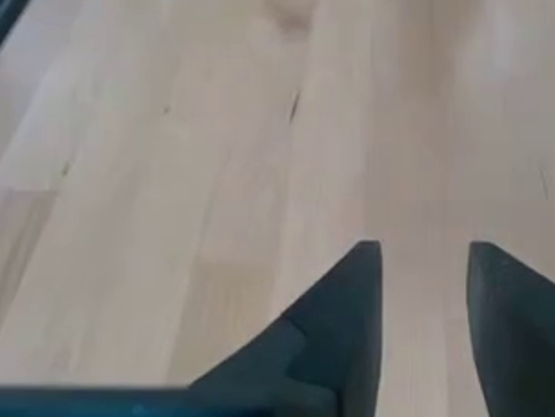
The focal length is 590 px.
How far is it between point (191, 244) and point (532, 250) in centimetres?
19.8

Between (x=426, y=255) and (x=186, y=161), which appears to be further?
(x=186, y=161)

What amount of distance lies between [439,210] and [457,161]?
41mm

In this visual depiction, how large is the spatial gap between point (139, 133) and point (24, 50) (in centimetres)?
13.5

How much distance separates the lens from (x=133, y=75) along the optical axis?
0.442m

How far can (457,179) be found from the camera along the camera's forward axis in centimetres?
36.2

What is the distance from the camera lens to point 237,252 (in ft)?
1.143

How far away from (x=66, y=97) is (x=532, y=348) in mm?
416

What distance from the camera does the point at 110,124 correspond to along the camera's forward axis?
415 millimetres

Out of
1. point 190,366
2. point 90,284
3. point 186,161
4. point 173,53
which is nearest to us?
point 190,366

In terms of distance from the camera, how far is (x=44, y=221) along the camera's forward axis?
373 millimetres

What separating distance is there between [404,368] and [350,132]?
163 mm

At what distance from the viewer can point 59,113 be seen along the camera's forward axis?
426mm

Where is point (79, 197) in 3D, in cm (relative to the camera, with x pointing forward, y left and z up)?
(38.2, 11.9, 0.7)

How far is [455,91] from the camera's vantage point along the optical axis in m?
0.405

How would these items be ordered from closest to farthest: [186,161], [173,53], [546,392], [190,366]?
1. [546,392]
2. [190,366]
3. [186,161]
4. [173,53]

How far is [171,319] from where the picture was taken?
12.91 inches

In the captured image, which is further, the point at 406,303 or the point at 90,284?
the point at 90,284

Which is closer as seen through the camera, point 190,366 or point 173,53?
point 190,366

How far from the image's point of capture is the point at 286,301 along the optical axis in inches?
12.88

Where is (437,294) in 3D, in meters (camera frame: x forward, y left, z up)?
(0.320, -0.089, -0.047)

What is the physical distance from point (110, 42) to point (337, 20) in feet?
0.572

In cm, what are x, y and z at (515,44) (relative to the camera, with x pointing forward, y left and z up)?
(42.7, -18.3, 12.6)
